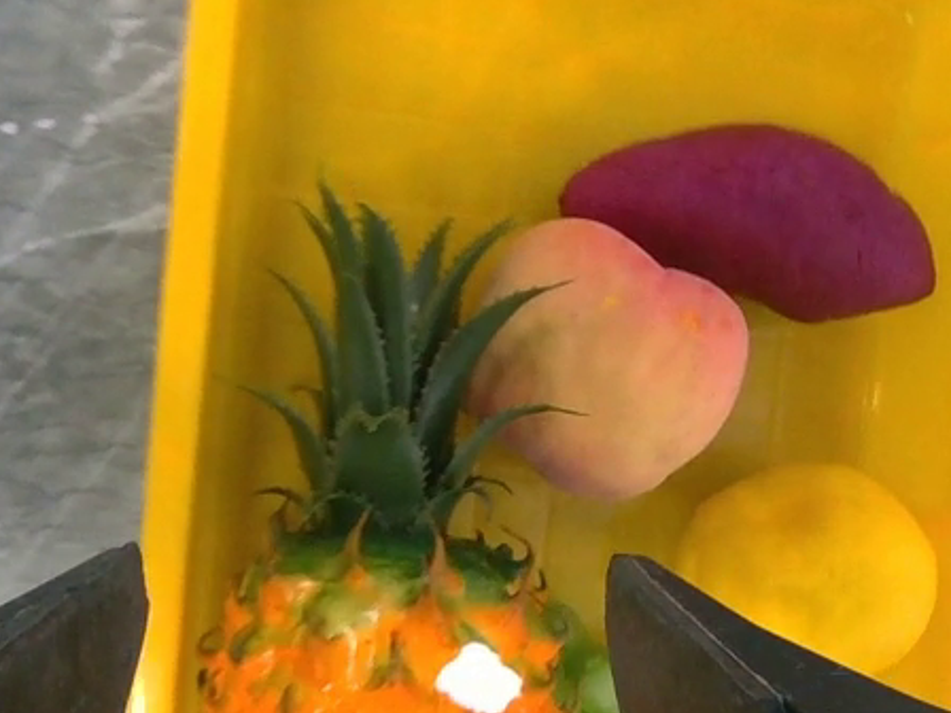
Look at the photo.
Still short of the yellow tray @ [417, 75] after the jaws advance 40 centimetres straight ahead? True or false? False.
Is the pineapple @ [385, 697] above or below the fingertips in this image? Below.
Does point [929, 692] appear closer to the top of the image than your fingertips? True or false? False.
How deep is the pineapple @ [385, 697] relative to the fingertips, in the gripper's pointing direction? Around 1.0 centimetres.
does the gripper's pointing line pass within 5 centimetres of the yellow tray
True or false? True.
